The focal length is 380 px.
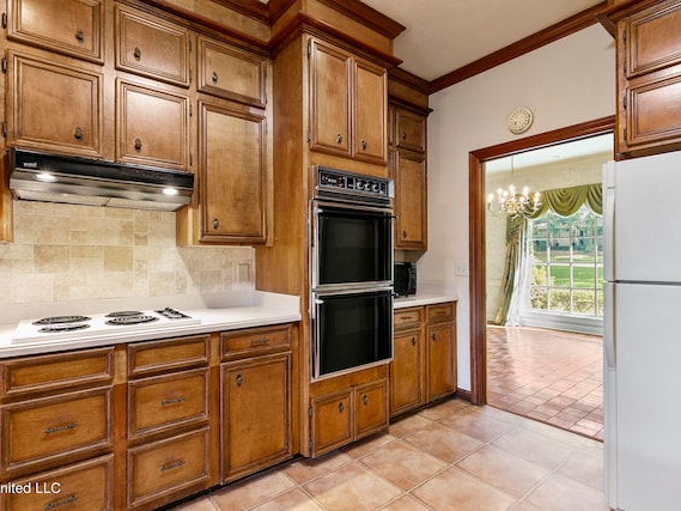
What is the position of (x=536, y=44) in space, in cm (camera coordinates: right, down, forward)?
(148, -159, 291)

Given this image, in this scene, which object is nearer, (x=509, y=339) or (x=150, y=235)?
(x=150, y=235)

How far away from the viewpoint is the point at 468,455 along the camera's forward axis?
2.45m

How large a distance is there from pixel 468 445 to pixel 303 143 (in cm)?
225

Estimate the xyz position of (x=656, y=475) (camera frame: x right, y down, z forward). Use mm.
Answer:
(1376, 960, 1681)

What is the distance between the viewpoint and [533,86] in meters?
2.96

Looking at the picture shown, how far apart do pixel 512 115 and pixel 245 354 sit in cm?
270

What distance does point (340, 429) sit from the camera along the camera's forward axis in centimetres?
246

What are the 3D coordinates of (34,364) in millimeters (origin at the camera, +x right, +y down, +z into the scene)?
(-1256, 446, 1560)

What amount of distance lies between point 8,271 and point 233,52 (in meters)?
1.78

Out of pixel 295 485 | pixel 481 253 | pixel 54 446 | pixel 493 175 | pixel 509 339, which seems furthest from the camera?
pixel 493 175

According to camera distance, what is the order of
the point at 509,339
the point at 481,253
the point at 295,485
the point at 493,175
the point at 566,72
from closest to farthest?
the point at 295,485
the point at 566,72
the point at 481,253
the point at 509,339
the point at 493,175

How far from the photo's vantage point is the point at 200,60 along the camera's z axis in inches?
90.5

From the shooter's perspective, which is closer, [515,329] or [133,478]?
[133,478]

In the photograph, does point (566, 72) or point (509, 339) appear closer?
point (566, 72)

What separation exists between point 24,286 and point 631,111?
3.34 meters

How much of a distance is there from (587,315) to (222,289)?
6179 millimetres

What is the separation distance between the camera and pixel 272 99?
2582mm

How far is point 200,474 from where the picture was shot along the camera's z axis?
197 cm

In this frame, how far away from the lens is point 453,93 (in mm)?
3501

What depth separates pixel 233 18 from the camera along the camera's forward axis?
245 centimetres

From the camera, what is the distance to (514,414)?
309 centimetres

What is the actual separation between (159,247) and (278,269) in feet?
2.51
